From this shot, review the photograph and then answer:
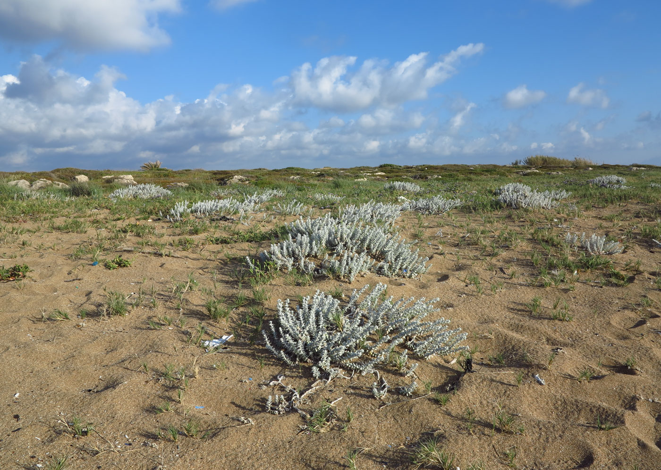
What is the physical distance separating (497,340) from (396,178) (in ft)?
62.8

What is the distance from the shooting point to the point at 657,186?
10359 millimetres

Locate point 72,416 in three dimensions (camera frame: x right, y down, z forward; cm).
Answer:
(-156, 110, 235)

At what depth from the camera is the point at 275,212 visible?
7.81m

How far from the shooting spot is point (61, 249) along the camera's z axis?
5234mm

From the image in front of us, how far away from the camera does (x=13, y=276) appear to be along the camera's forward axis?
4.19m

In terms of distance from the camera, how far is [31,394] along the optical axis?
255 cm

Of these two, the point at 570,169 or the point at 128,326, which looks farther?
the point at 570,169

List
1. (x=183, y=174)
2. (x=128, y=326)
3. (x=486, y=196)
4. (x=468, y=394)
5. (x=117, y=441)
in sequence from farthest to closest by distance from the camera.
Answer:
(x=183, y=174) → (x=486, y=196) → (x=128, y=326) → (x=468, y=394) → (x=117, y=441)

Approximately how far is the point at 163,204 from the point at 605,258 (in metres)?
7.64

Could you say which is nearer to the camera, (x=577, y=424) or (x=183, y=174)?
(x=577, y=424)

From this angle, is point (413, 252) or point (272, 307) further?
point (413, 252)

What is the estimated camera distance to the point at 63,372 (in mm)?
2775

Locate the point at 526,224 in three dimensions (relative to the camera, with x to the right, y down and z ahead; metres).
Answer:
(3.36, -0.18, 6.65)

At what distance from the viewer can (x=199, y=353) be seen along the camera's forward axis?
9.90 ft

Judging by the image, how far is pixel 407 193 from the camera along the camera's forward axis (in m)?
11.2

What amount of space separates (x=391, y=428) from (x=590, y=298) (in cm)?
295

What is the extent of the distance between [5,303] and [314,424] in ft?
10.8

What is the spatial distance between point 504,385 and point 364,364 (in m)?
0.99

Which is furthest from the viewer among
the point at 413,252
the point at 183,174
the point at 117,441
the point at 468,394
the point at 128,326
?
the point at 183,174

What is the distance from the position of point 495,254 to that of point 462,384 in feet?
9.63

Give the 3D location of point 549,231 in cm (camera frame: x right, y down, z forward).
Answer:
(344, -6, 609)

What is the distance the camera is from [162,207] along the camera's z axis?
7.57 meters
